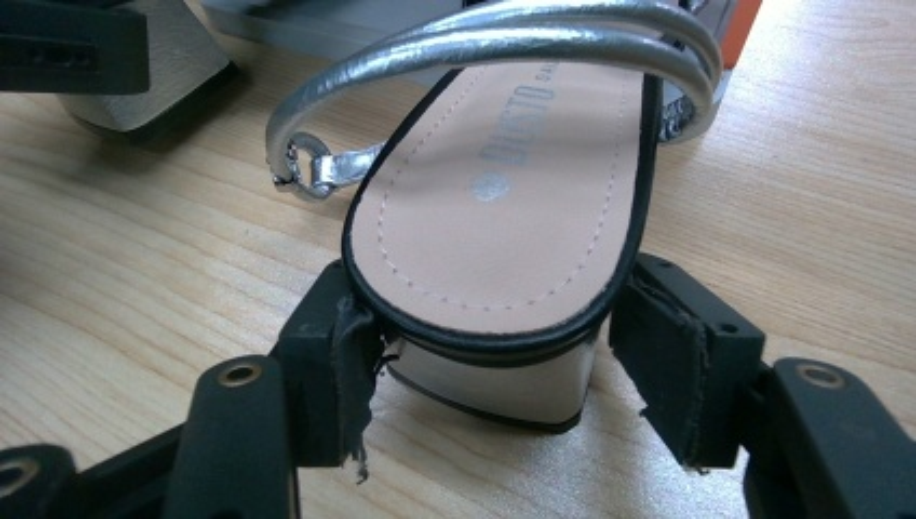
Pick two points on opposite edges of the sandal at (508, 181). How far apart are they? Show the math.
True span ≈ 5.6 cm
Edge pixels: (297, 90), (640, 239)
Apparent span = √((640 − 297)² + (239 − 90)²) = 374 px
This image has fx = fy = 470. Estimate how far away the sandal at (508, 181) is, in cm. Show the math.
Distance = focal length × true span ÷ apparent span = 470 × 5.6 ÷ 374 = 7.0 cm
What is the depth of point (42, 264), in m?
0.15
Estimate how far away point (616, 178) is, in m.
0.07
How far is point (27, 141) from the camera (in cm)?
19.1
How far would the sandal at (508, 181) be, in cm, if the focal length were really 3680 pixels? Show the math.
Distance = focal length × true span ÷ apparent span = 3680 × 5.6 ÷ 374 = 55.1 cm
